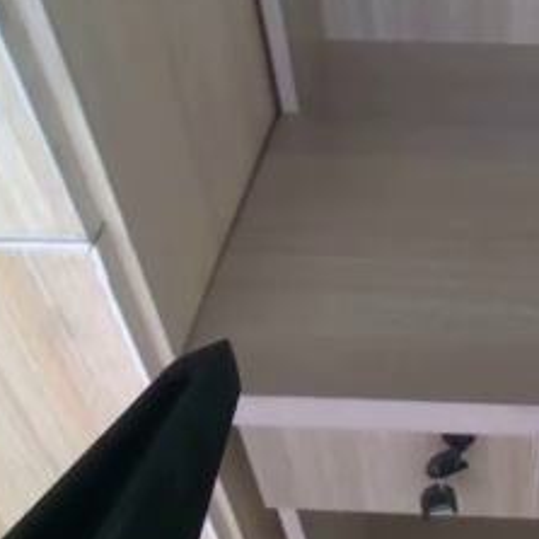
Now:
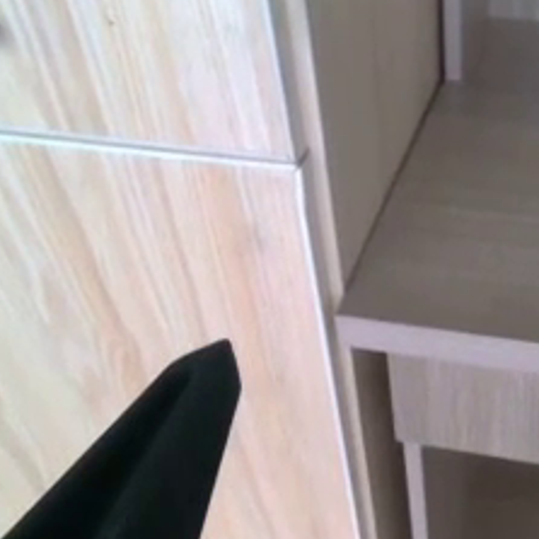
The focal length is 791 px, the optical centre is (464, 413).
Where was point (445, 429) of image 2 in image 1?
[315, 491]
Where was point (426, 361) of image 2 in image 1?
[280, 429]
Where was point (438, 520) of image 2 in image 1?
out of view
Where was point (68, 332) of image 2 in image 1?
out of view
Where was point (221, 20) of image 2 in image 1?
out of view
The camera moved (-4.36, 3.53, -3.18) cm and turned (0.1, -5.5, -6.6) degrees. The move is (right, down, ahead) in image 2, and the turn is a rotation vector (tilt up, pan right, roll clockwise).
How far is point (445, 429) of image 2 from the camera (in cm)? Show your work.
In image 1: (315, 491)
Lens distortion: small
Corrected for the turn = (315, 491) rotated by (-0.1, 5.5, 6.6) degrees = (384, 478)
Parallax in x = 384 - 445 = -61 px
Pixels from centre = 384 - 464 = -80 px
Depth = (focal length * move right - pixels from centre * move ahead) / parallax = (791 * (-4.36) - (-80) * (-3.18)) / (-61) = (-3448.76 - 254.4) / (-61) = -3703.16 / (-61) = 60.7 cm
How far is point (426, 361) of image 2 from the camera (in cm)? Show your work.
In image 1: (280, 429)
Lens distortion: small
Corrected for the turn = (280, 429) rotated by (-0.1, 5.5, 6.6) degrees = (358, 414)
Parallax in x = 358 - 426 = -68 px
Pixels from centre = 358 - 464 = -106 px
Depth = (focal length * move right - pixels from centre * move ahead) / parallax = (791 * (-4.36) - (-106) * (-3.18)) / (-68) = (-3448.76 - 337.08) / (-68) = -3785.84 / (-68) = 55.7 cm
